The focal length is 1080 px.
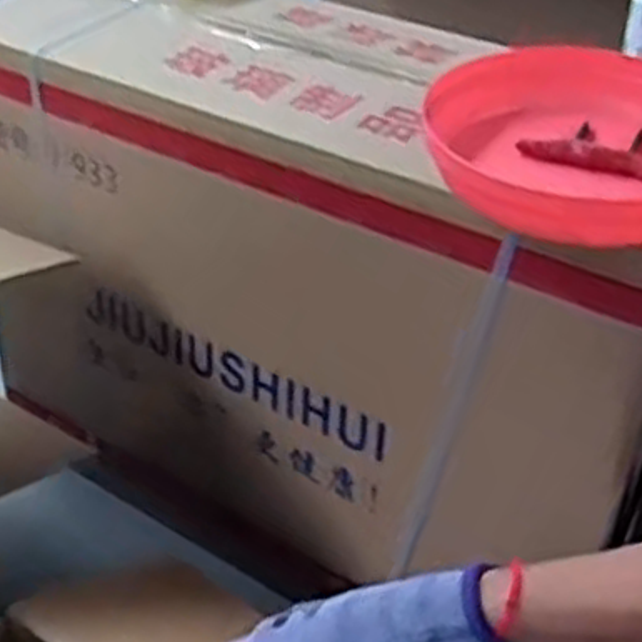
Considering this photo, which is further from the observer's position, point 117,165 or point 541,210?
point 117,165

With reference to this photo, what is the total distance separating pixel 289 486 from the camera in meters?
1.090

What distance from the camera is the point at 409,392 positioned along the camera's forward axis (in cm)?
92.2

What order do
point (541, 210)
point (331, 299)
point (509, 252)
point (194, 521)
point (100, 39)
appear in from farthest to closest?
point (194, 521) → point (100, 39) → point (331, 299) → point (509, 252) → point (541, 210)

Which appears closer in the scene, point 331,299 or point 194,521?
point 331,299

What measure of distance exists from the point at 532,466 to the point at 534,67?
1.062 ft

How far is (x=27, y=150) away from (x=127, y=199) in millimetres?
138

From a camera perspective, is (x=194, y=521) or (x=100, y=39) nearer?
(x=100, y=39)

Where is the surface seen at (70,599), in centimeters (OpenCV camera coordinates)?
(-21.6, 23.8, 95.8)

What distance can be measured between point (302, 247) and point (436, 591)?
0.488 meters

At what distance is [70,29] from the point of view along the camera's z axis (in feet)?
3.411

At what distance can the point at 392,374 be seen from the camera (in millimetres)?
922

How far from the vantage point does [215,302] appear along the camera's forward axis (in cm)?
100.2

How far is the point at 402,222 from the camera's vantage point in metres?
0.838

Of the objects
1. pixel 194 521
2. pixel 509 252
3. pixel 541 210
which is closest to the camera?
pixel 541 210

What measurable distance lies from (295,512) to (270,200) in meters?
0.353

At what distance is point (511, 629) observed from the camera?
1.476ft

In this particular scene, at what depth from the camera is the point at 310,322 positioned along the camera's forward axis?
37.32 inches

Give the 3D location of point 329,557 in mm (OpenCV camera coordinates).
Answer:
(8, 236, 1117)

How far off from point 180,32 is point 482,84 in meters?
0.364

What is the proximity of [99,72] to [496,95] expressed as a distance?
0.371 m

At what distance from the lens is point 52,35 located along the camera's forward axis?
1.028 metres

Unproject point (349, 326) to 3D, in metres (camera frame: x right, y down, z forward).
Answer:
(0.024, 0.004, 0.926)
